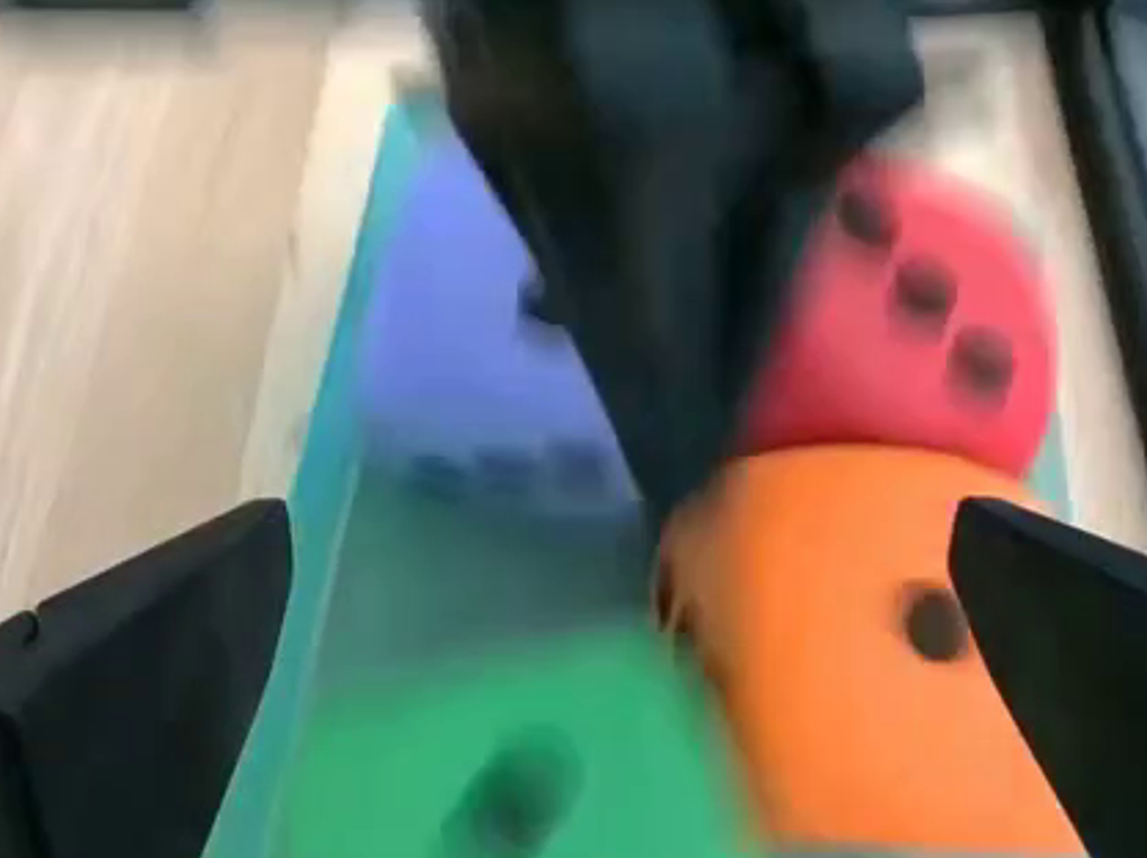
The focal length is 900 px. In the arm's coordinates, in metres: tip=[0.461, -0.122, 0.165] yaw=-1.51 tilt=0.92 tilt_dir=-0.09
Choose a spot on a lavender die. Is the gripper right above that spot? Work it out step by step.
Lavender die: pixel (471, 298)
Spot straight below the gripper: (525, 674)
Offset right in the picture ≈ -0.013 m
Offset up in the picture ≈ 0.081 m
Picture right, in the arm's axes = (cos(yaw), sin(yaw)) = (cos(-1.51), sin(-1.51)) = (0.061, -0.998)
Picture up, in the arm's axes = (-sin(yaw), cos(yaw)) = (0.998, 0.061)
Move = offset right · picture right + offset up · picture up = -0.013 · (0.061, -0.998) + 0.081 · (0.998, 0.061) = (0.080, 0.018) m
Goal = tip + move = (0.461, -0.122) + (0.080, 0.018) = (0.541, -0.104) m
Distance to move = √(0.080² + 0.018²) = 0.082 m
Lined up (within 0.02 m)? 0.082 ≥ 0.02, so no
